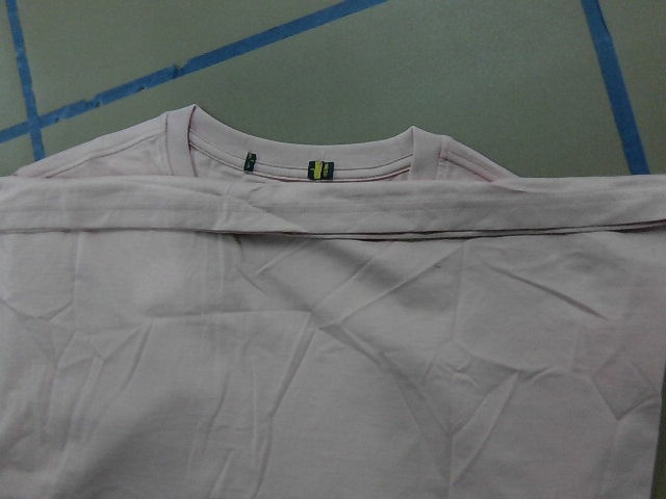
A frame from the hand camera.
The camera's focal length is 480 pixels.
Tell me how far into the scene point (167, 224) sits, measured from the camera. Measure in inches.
About 13.0 inches
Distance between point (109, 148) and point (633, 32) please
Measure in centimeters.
About 34.2 centimeters
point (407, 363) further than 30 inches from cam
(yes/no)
No
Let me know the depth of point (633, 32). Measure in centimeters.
About 27.1 centimeters
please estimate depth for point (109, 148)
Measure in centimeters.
About 34.4 centimeters
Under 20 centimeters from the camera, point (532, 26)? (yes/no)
No
